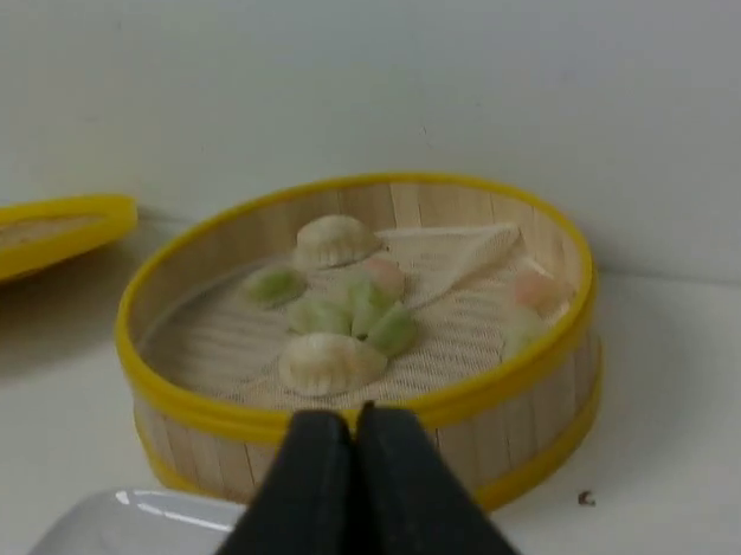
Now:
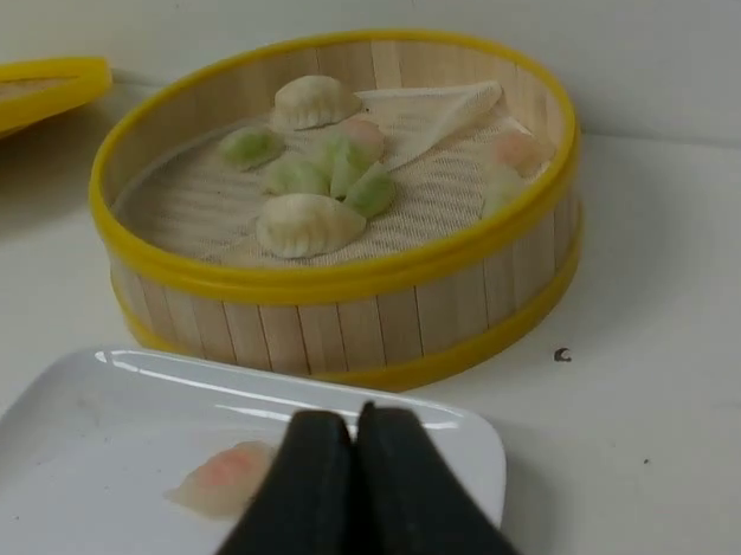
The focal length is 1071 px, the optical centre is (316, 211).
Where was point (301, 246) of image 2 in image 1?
[323, 385]
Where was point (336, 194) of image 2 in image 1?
[358, 333]
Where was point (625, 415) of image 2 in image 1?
out of view
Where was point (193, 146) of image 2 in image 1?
[217, 284]
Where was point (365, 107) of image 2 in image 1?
[385, 246]
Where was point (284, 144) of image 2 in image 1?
[306, 283]
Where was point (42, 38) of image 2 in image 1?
[70, 177]
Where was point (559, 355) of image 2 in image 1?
[583, 499]
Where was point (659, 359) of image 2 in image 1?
[684, 503]
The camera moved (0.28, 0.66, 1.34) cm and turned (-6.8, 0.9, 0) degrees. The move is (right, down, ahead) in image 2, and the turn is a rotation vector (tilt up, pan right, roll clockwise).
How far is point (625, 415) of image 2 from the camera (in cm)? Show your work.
Match in image 1: out of view, so can't triangulate
Depth by eye ≈ 47.4 cm
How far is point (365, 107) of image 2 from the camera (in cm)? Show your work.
Match in image 1: (385, 246)
Lens distortion: small
Corrected for the turn = (385, 246) rotated by (6.8, -0.9, 0) degrees = (368, 119)
Disparity in y = 119 − 107 = 12 px
Pixels from centre = 119 − 211 = -92 px
Depth = (focal length × move down − pixels from centre × move ahead) / disparity = (1071 × 0.66 − (-92) × 1.34) / 12 = (706.86 − (-123.28)) / 12 = 830.14 / 12 = 69.2 cm
